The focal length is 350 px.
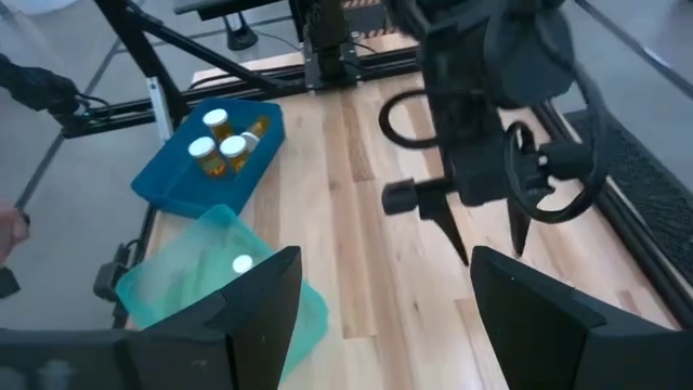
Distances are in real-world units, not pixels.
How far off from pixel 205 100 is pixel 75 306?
1.398 metres

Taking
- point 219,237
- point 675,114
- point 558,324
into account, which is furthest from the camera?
point 675,114

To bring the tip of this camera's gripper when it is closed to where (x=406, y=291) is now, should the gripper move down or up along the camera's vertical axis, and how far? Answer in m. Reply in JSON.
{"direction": "down", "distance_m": 0.117}

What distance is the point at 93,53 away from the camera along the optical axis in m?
2.929

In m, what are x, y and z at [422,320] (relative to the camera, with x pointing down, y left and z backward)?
(0.166, -0.097, -0.464)

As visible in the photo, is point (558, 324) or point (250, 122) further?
point (250, 122)

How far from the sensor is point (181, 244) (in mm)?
536

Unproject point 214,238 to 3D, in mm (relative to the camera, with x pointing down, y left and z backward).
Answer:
(71, 222, -575)

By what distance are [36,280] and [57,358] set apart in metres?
2.197

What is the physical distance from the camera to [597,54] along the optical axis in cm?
221.4

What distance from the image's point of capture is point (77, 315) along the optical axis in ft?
4.897

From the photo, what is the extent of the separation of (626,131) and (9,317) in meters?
2.448

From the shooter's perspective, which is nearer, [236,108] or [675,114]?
[236,108]

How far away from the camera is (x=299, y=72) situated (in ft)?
2.825

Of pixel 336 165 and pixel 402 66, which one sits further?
pixel 402 66

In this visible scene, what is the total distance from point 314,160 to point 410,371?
0.402m

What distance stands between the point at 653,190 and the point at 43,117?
3464mm

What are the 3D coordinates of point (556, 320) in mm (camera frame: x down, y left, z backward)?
(23, -38, -63)

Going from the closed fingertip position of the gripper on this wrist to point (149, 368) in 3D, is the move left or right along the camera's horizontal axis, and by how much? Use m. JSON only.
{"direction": "left", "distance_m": 0.036}

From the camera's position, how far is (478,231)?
0.534 metres

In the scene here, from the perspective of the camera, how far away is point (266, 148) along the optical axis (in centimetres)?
66.6

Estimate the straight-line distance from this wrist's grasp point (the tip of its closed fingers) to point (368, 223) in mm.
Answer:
462

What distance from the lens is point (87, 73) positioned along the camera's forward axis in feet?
8.945

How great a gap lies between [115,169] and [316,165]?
191.3cm

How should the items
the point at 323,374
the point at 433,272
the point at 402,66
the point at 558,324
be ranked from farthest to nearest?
the point at 402,66 → the point at 433,272 → the point at 323,374 → the point at 558,324

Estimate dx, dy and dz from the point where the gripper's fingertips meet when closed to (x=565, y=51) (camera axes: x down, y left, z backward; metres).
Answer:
(-0.111, -0.129, -0.114)

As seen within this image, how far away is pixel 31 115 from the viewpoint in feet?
8.401
